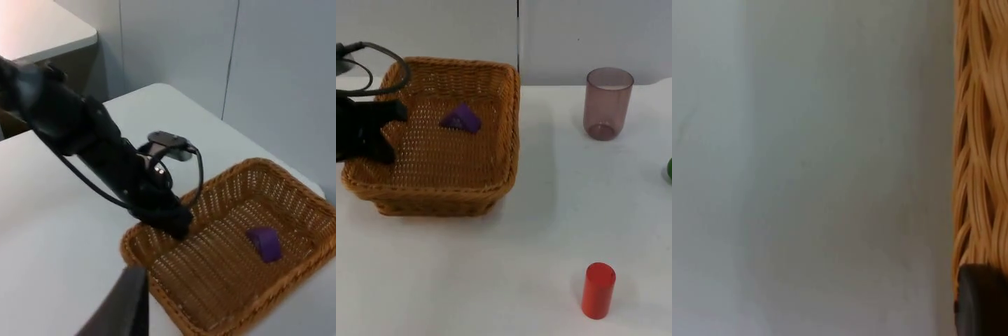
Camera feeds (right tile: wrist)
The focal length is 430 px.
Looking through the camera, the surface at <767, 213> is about 16.4 centimeters away.
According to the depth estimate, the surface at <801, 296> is 16.5 centimeters from the camera.
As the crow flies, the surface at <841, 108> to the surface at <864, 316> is 8.6 centimeters.
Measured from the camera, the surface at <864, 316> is 17.3 centimeters away.
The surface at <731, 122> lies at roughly 16.3 centimeters from the camera.
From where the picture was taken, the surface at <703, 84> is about 16.1 centimeters away.
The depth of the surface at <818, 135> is 17.5 centimeters.
